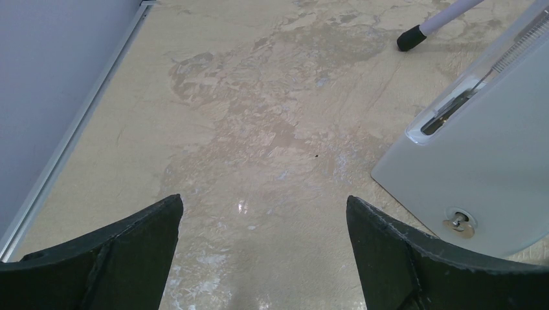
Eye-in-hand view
**Question:** Give me the depth of the surface at column 163, row 148. Answer in a sentence.
**Answer:** The estimated depth of the surface at column 163, row 148 from the camera is 26.9 cm.

**Question:** Give me the depth of the surface at column 524, row 187. Answer in a sentence.
**Answer:** The camera is separated from the surface at column 524, row 187 by 13.5 cm.

**Question:** How far would I have to move to get from the surface at column 191, row 172 to the surface at column 251, row 276 in a straight line? Answer in a sentence.
**Answer:** Measured point to point, the surface at column 191, row 172 and the surface at column 251, row 276 are 10.6 cm apart.

**Question:** At what distance from the camera does the surface at column 511, row 115 appear? Answer in a sentence.
**Answer:** The estimated depth of the surface at column 511, row 115 from the camera is 12.6 cm.

**Question:** From this vantage point, how far off is the surface at column 191, row 172? Answer in a sentence.
**Answer:** Measured from the camera, the surface at column 191, row 172 is 25.2 cm away.

**Question:** How far is the surface at column 76, row 165 from me, looking through this camera? Answer in a sentence.
**Answer:** The camera is separated from the surface at column 76, row 165 by 26.7 cm.

